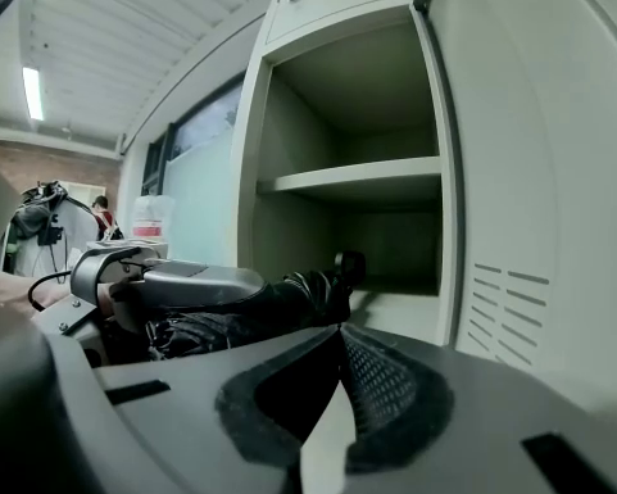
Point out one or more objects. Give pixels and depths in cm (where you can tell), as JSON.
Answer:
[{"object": "open locker", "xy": [270, 128], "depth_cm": 28.0}, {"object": "black folded umbrella", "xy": [264, 306]}]

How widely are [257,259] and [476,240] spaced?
0.262m

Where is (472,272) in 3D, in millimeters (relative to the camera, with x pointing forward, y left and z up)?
(115, -122, -23)

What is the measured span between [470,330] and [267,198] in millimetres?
296

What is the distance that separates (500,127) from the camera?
0.066 metres

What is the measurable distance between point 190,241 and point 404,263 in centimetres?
190.3

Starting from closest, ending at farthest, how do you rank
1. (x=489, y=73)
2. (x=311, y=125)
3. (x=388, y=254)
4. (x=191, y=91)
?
(x=489, y=73), (x=311, y=125), (x=388, y=254), (x=191, y=91)

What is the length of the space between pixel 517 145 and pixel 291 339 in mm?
156

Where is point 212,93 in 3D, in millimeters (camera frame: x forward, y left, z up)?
(1717, 1149, 1655)

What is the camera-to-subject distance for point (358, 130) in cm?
49.1

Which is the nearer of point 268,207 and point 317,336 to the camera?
point 317,336

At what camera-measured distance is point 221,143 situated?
154.2 centimetres

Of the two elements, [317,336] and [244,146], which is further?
[244,146]

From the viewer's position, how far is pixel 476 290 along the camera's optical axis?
10.9 centimetres

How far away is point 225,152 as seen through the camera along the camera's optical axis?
150.1 centimetres

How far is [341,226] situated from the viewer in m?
0.592

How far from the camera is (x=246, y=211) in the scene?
264mm

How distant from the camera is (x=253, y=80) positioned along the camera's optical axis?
245 mm
